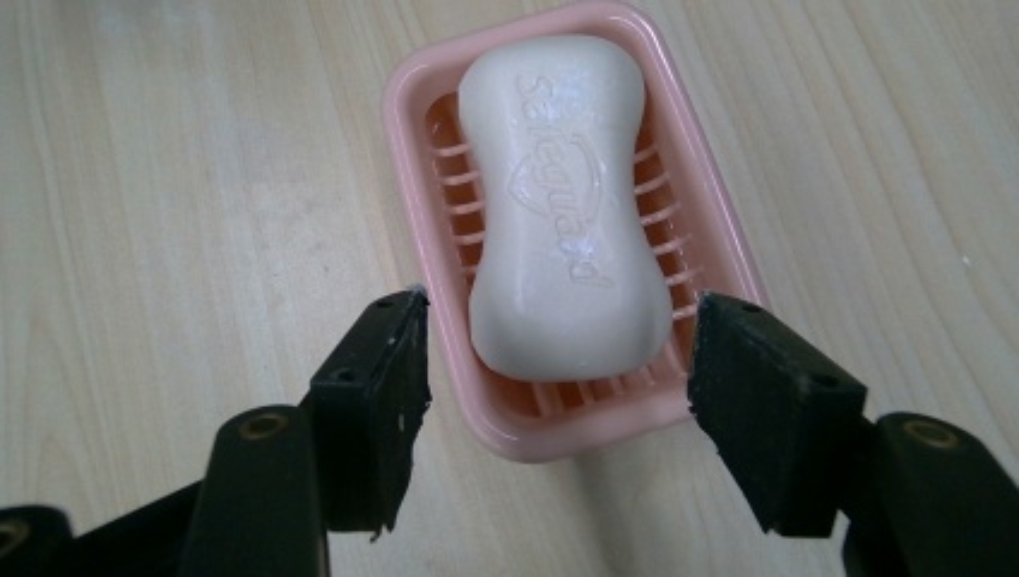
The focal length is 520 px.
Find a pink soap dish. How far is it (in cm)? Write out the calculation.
Pixel: (537, 421)
Edge pixels: (425, 274), (718, 182)
Apparent span = √((718 - 425)² + (274 - 182)²) = 307 px
Real span ≈ 8.4 cm
Distance = focal length · real span / apparent span = 520 · 8.4 / 307 = 14.2 cm
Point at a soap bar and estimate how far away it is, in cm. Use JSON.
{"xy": [570, 304], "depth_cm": 12.2}
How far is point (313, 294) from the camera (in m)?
0.176
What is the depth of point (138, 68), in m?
0.197
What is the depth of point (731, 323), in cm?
8.5
